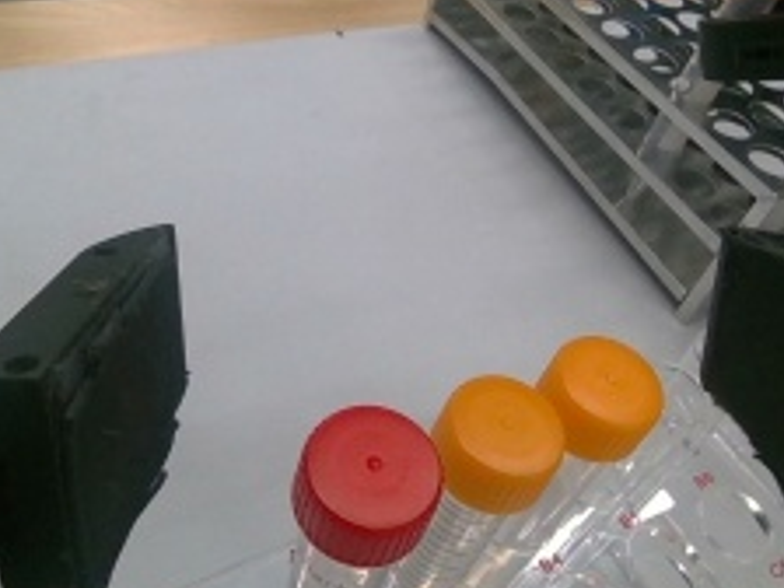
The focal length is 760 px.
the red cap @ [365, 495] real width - 2 cm.
